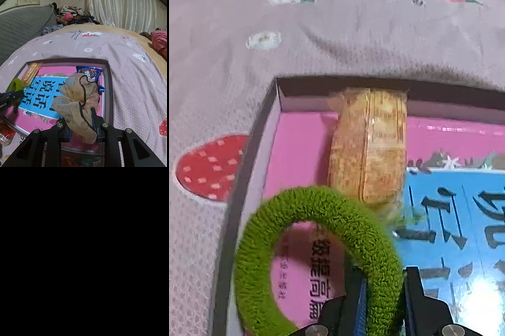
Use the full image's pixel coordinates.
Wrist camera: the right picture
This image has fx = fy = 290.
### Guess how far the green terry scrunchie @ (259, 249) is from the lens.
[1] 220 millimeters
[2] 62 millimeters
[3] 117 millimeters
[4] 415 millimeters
[3] 117 millimeters

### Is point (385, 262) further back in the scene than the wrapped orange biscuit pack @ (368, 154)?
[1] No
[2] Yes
[1] No

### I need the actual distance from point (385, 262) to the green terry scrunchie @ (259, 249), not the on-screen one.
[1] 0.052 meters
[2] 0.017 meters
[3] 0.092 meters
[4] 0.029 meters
[1] 0.052 meters

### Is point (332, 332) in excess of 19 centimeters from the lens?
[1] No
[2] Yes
[1] No

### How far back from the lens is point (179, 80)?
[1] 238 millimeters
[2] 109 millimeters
[1] 238 millimeters

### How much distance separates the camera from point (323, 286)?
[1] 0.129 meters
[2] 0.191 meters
[1] 0.129 meters

